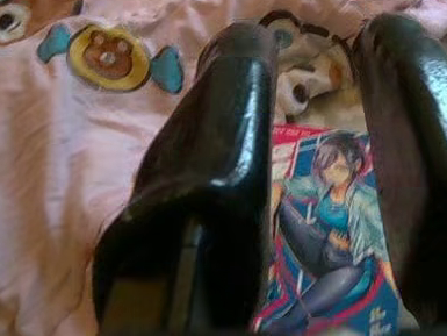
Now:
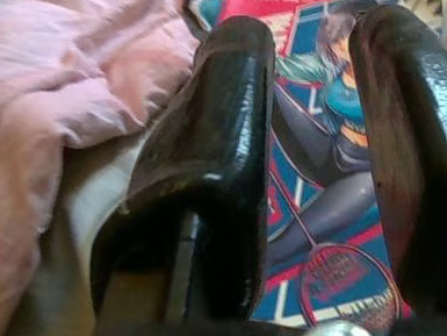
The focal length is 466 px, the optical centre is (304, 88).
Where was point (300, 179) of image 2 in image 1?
[301, 271]
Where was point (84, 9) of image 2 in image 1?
[143, 136]
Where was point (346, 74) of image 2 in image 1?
[333, 192]
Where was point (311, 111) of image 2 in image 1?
[308, 221]
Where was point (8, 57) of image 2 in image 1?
[97, 179]
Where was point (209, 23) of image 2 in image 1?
hidden
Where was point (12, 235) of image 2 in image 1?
hidden
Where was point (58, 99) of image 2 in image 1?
hidden
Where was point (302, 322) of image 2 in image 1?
out of view
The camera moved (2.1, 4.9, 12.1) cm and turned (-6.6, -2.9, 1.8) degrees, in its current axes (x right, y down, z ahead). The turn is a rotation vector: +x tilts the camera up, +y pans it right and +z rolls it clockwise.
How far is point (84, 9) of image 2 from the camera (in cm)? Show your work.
Match in image 1: (143, 136)
Lens distortion: small
Without the rotation = (143, 136) rotated by (6.6, 2.9, -1.8) degrees = (171, 86)
Parallax in x = 171 - 84 = 87 px
Pixels from centre = 171 - 304 = -133 px
Depth = (focal length * move right - pixels from centre * move ahead) / parallax = (466 * 2.1 - (-133) * 12.1) / 87 = (978.6 - (-1609.3)) / 87 = 2587.9 / 87 = 29.7 cm
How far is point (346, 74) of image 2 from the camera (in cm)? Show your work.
Match in image 1: (333, 192)
Lens distortion: small
Without the rotation = (333, 192) rotated by (6.6, 2.9, -1.8) degrees = (358, 136)
Parallax in y = 136 - 74 = 62 px
Pixels from centre = 136 - 88 = 48 px
Depth = (focal length * move down - pixels from centre * move ahead) / parallax = (466 * 4.9 - 48 * 12.1) / 62 = (2283.4 - 580.8) / 62 = 1702.6 / 62 = 27.5 cm
